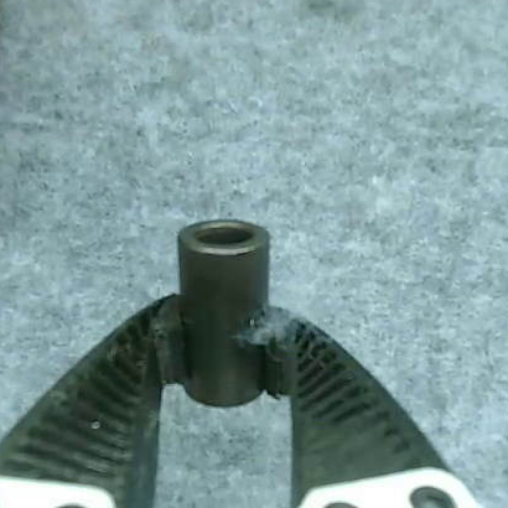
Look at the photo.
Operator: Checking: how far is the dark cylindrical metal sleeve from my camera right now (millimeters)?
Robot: Roughly 102 mm
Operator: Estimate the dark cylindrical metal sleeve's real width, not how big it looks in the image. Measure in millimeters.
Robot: Roughly 16 mm
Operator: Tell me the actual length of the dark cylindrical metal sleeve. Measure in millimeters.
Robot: Roughly 37 mm
